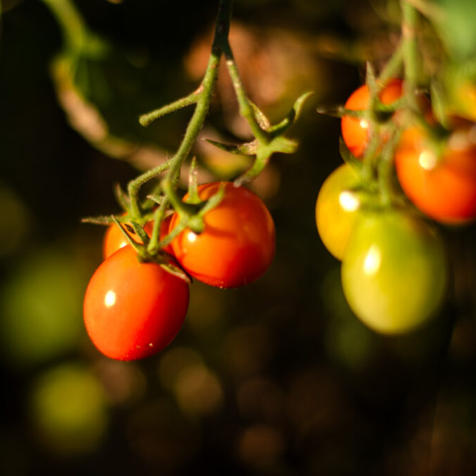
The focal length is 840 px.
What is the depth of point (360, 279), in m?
0.242
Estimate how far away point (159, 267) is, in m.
0.238
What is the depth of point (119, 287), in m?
0.234
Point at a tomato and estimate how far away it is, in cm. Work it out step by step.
Position in the image: (393, 270)
Endpoints: (387, 210), (400, 332)
Size in pixels = sqrt((400 - 387)^2 + (332 - 210)^2) = 123 px
Physical size ≈ 3.5 cm
Depth = focal length * physical size / size in pixels = 840 * 3.5 / 123 = 23.9 cm
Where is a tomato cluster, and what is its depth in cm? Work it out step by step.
Position in the image: (391, 214)
Endpoints: (372, 328), (428, 100)
Size in pixels = sqrt((428 - 372)^2 + (328 - 100)^2) = 235 px
Physical size ≈ 6.6 cm
Depth = focal length * physical size / size in pixels = 840 * 6.6 / 235 = 23.6 cm
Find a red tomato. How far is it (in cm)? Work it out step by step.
Position in the image: (133, 306)
Endpoints: (119, 359), (145, 263)
Size in pixels = sqrt((145 - 119)^2 + (359 - 263)^2) = 99 px
Physical size ≈ 2.8 cm
Depth = focal length * physical size / size in pixels = 840 * 2.8 / 99 = 23.8 cm
